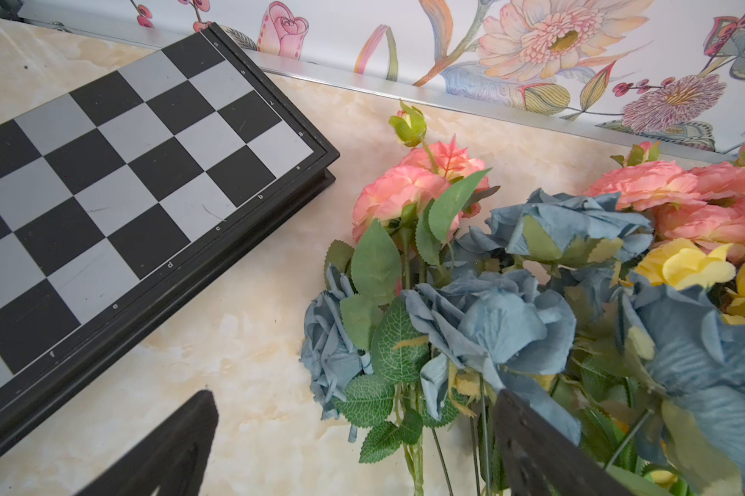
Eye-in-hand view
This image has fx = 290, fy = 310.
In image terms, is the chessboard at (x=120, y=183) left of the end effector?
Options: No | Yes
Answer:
Yes
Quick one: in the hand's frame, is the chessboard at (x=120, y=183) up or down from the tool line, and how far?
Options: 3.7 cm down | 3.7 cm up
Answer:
3.7 cm up
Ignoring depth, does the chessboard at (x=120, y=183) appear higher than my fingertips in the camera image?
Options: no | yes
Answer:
yes
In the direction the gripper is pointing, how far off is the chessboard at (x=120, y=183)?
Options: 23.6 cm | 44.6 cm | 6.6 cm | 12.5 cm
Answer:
12.5 cm
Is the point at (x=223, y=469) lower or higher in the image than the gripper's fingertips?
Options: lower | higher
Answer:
lower
